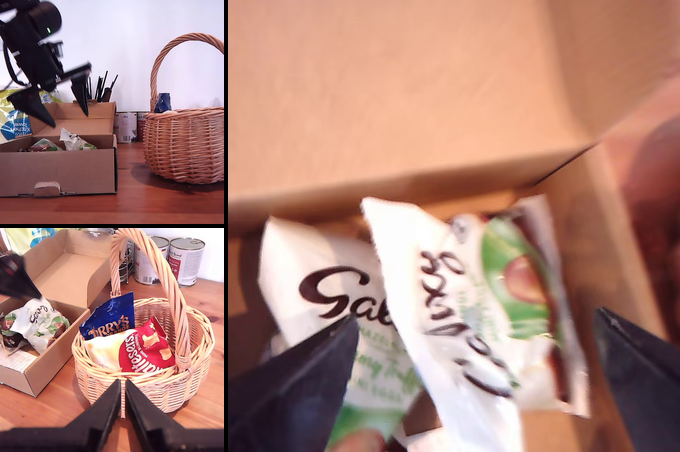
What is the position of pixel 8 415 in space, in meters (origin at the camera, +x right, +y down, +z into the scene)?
(-0.168, 0.123, 0.349)

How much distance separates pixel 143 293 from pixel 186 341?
1.422 ft

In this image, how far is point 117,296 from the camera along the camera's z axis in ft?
1.049

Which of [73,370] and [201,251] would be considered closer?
[73,370]

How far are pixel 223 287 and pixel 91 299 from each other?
0.434m

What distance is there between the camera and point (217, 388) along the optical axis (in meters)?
0.375

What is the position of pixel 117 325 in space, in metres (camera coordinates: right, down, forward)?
(0.009, -0.023, 0.334)

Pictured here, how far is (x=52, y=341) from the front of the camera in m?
0.422

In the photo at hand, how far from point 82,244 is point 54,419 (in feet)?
1.554

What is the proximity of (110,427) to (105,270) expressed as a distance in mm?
451

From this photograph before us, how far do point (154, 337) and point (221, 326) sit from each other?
307 mm

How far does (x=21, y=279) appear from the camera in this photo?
35.0cm

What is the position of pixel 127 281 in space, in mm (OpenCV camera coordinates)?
(49, -187, 674)

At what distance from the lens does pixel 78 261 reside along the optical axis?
0.585 m

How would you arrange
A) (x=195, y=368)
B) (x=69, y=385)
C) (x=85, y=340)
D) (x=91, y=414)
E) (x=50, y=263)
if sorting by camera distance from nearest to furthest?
1. (x=91, y=414)
2. (x=195, y=368)
3. (x=85, y=340)
4. (x=69, y=385)
5. (x=50, y=263)

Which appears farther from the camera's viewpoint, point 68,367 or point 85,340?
point 68,367

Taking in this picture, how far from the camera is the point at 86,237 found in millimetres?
594

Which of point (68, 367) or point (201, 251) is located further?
point (201, 251)

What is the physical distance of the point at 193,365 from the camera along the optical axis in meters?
0.262

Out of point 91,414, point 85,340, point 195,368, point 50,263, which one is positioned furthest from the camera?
point 50,263

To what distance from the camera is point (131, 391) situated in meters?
0.109

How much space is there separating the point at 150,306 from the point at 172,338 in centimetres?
7.6

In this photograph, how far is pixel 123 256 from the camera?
53.9 cm
